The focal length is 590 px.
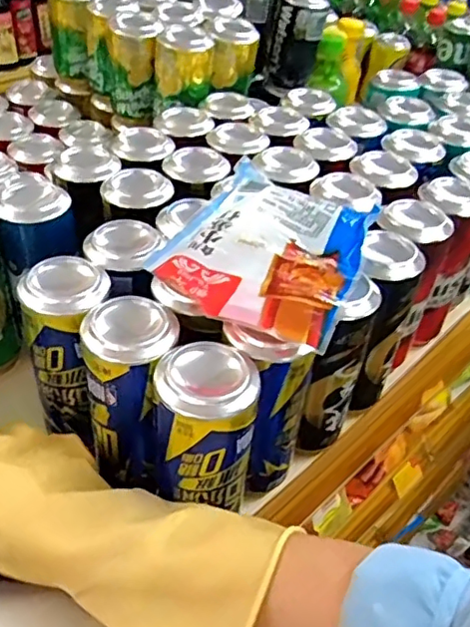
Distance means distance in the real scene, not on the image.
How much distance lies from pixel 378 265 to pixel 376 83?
0.425m

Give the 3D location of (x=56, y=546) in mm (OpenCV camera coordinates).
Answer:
(-105, 137, 334)

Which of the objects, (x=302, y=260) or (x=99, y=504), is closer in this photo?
(x=99, y=504)

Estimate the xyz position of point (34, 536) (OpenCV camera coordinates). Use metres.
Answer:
(-0.119, 0.133, 0.337)

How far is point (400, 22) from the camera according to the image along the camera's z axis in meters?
1.201

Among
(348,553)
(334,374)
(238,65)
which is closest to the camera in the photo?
(348,553)

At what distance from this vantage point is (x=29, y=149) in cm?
68.7

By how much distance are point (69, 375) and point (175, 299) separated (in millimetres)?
96

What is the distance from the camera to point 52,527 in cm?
33.8

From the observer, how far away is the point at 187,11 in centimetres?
74.1

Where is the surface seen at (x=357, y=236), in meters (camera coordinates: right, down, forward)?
(0.088, -0.054, 0.440)

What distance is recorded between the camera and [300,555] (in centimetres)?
30.0

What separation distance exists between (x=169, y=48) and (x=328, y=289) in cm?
40.5

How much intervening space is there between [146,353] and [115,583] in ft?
0.457

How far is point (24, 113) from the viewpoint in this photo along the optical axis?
29.59 inches

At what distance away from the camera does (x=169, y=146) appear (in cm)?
59.7

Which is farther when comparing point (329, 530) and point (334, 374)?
point (329, 530)

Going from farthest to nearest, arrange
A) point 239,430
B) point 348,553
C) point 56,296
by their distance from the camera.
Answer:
point 56,296
point 239,430
point 348,553

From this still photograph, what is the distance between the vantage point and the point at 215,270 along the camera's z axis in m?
0.400

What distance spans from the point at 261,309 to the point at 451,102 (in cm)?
50.0

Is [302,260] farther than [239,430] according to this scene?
Yes

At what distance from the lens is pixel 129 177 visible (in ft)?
1.698

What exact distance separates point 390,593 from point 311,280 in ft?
0.653
